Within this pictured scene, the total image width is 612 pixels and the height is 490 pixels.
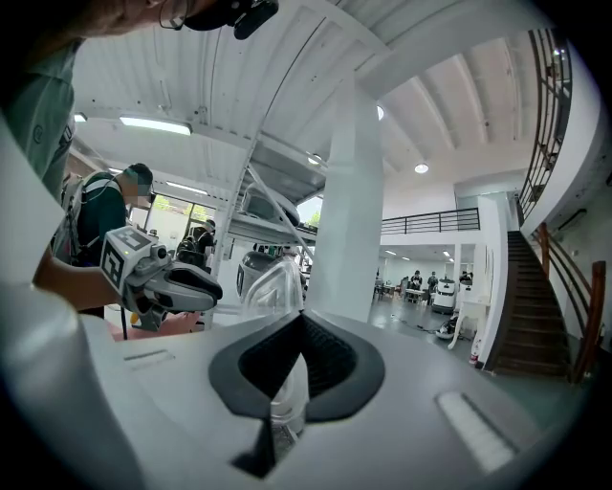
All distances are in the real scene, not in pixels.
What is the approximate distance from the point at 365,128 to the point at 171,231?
6485mm

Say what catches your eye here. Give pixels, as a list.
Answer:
- clear plastic wall [278, 286]

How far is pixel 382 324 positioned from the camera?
2371 mm

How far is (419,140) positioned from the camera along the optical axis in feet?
11.211

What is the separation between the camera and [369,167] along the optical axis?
0.675 metres

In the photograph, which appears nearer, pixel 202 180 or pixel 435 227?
pixel 202 180

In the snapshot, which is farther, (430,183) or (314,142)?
(430,183)

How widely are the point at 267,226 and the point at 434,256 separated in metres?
7.682

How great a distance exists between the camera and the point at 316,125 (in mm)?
1343

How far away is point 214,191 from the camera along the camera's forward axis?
14.320 ft

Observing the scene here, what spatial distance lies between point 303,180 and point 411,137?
495.4 cm

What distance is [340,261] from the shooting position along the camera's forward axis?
0.571 m

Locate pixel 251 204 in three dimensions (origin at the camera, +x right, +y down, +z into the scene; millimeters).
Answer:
(-306, -205, 762)

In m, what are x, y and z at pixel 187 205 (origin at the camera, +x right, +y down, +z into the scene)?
(-4.561, -1.387, 4.583)

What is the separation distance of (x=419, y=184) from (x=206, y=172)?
784.2 centimetres

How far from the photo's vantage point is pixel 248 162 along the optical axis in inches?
24.06

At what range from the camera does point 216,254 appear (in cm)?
54.9
